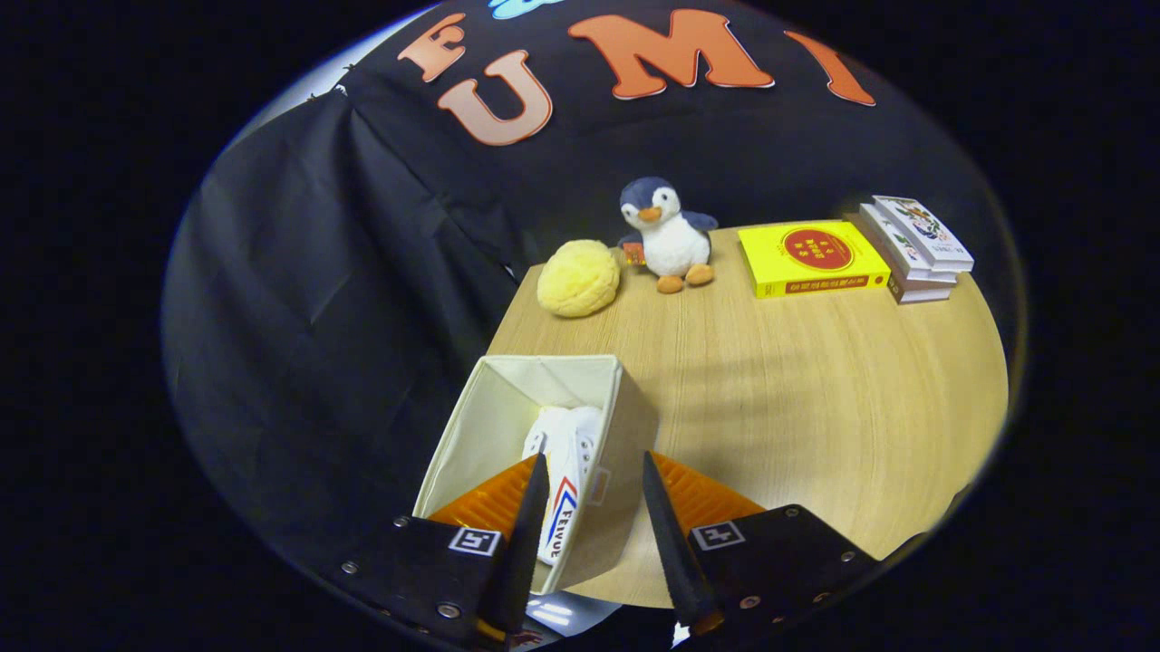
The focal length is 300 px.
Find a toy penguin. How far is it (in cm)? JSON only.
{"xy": [671, 234], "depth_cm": 46.2}
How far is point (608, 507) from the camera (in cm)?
22.2
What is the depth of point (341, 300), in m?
0.619
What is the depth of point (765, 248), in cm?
44.7
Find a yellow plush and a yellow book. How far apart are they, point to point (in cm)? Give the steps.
Yellow plush: at (577, 283), depth ≈ 51.1 cm
Yellow book: at (807, 256), depth ≈ 39.1 cm
Gap in the image plane ≈ 39.7 cm
Depth gap = 51.1 - 39.1 = 12.0 cm
Distance = √(gap in the image plane² + depth gap²) = √(39.7² + 12.0²) = 41.5 cm
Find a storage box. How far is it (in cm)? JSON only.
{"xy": [517, 383], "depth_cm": 37.3}
